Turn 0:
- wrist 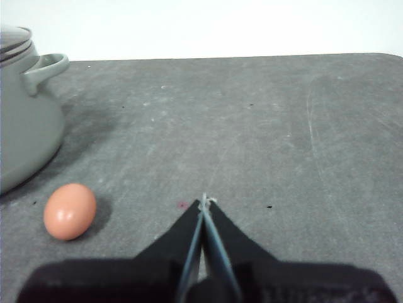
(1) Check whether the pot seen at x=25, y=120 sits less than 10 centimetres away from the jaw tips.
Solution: No
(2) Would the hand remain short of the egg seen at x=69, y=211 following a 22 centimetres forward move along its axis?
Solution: No
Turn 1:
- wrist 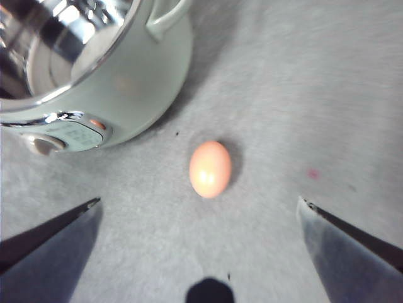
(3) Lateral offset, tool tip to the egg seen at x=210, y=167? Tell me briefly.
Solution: Roughly 0.5 centimetres to the right.
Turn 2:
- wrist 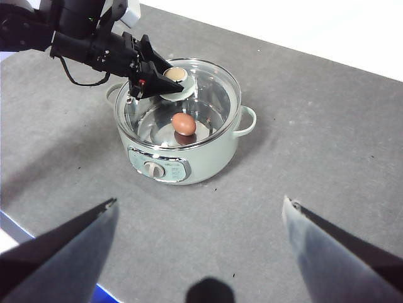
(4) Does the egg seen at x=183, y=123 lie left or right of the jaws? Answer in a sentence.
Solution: I'd say left.
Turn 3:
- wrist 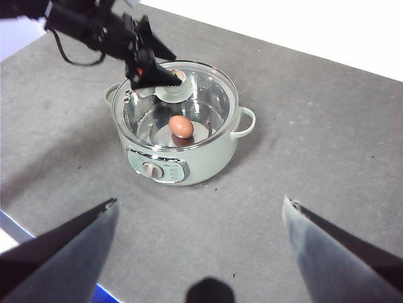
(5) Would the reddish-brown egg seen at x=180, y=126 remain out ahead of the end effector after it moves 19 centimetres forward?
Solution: Yes
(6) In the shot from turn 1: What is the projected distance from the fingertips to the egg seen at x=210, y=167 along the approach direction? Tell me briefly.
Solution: 14.1 centimetres or so.
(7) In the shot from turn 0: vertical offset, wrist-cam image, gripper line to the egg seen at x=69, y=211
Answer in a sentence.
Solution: Nudge it 6.6 centimetres down.
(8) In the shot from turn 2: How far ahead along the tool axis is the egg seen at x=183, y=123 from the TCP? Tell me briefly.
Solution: 42.7 centimetres from the fingertips.
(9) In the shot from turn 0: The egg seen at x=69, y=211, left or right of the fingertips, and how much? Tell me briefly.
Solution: Approximately 11.8 centimetres to the left.
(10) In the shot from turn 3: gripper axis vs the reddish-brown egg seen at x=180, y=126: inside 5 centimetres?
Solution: No
